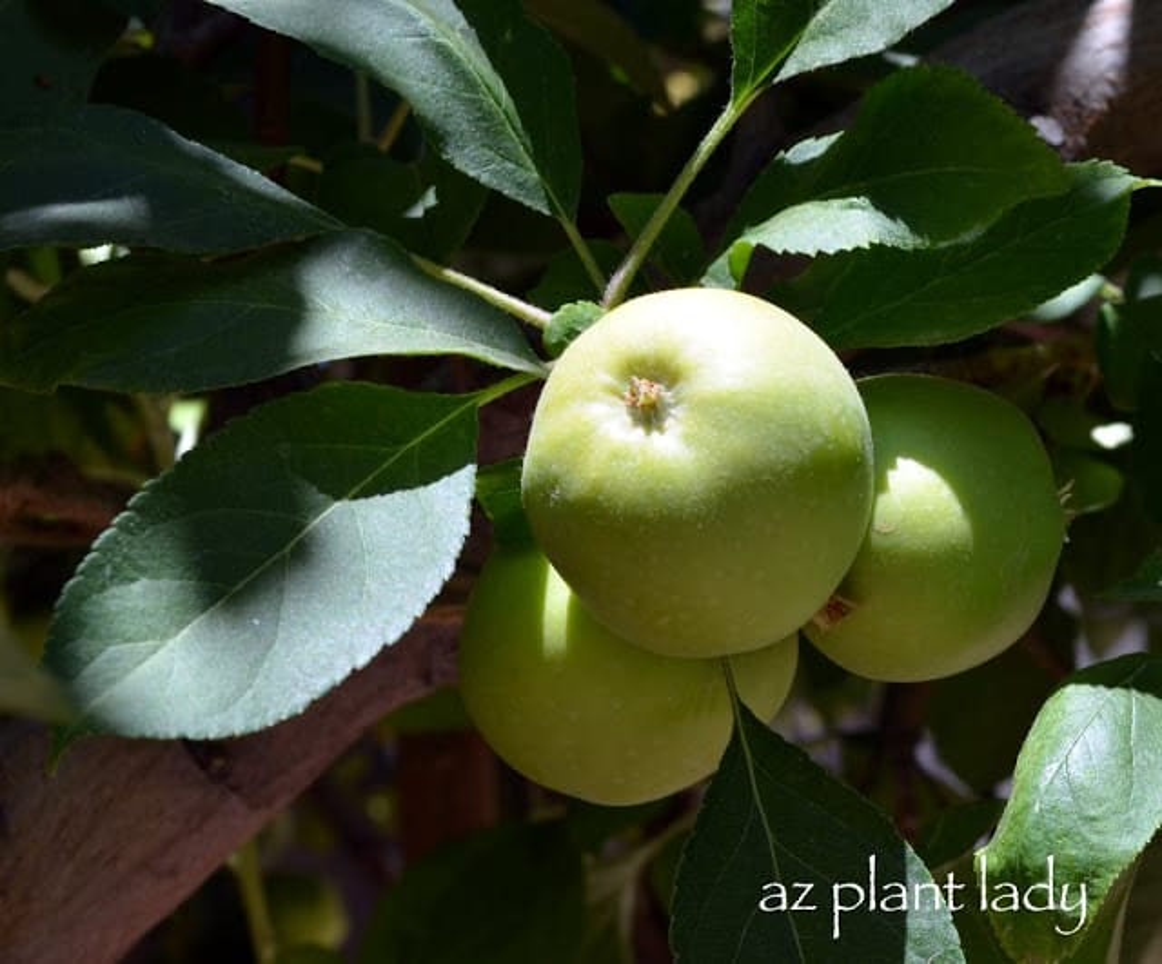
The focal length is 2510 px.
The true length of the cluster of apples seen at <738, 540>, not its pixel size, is 4.2 inches.
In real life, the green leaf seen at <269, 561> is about 3.4 inches long.
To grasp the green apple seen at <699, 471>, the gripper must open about 2.4 inches.
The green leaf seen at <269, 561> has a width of 1.8 inches.
